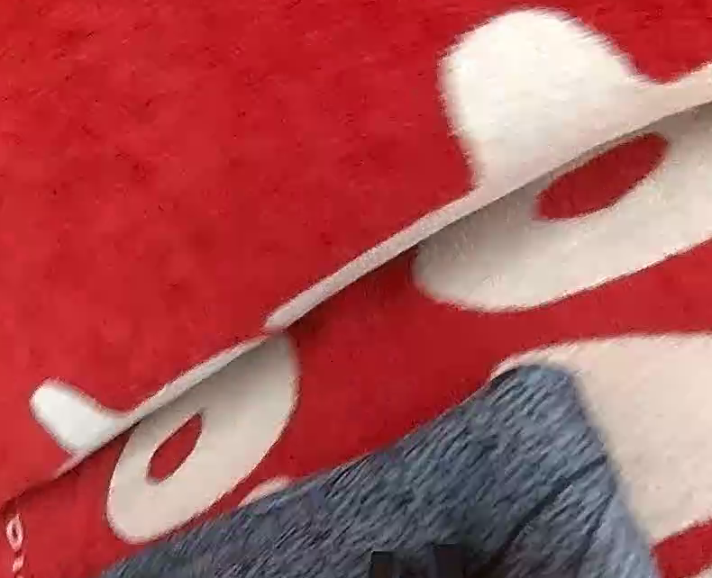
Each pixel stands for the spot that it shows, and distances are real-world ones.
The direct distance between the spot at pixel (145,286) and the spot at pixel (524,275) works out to 12 cm.
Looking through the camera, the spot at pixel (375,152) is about 15 cm away.
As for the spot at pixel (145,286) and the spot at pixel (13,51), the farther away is the spot at pixel (145,286).
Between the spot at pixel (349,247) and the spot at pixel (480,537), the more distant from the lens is the spot at pixel (349,247).
